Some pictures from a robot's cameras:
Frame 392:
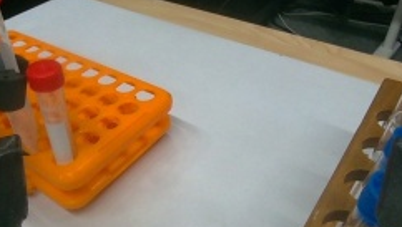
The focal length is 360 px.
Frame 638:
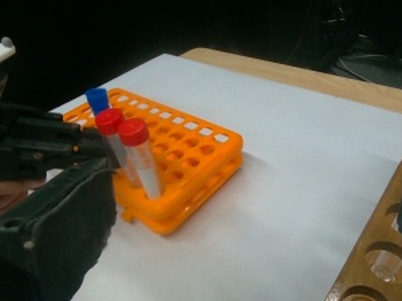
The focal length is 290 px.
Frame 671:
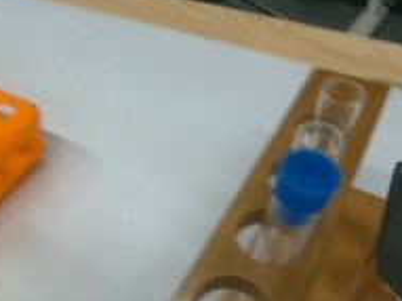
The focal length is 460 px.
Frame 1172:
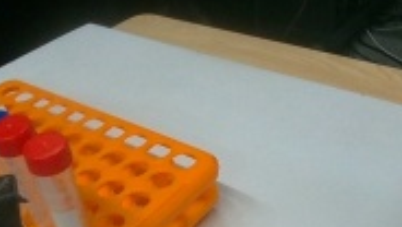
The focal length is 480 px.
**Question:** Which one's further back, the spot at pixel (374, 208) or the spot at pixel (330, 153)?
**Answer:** spot at pixel (330, 153)

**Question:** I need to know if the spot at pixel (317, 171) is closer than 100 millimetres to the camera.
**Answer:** No.

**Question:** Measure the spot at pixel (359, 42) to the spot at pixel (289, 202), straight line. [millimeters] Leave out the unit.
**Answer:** 1695

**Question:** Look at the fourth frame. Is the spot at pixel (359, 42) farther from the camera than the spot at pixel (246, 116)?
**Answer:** Yes.

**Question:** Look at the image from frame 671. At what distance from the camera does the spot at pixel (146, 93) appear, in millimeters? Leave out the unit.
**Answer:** 356

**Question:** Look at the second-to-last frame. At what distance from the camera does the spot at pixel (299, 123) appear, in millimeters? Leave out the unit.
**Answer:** 201

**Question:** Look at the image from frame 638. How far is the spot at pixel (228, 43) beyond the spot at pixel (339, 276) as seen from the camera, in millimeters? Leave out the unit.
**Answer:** 1550

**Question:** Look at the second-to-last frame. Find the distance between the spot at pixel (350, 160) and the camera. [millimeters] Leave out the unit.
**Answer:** 186

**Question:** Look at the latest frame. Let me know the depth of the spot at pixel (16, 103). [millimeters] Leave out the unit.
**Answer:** 409

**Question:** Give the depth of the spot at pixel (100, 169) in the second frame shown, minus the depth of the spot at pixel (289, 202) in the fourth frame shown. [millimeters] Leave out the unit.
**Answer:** -252

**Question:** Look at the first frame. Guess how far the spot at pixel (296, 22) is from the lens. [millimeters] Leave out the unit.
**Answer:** 1932

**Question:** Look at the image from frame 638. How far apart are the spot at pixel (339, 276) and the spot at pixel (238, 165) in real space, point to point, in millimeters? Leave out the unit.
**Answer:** 185

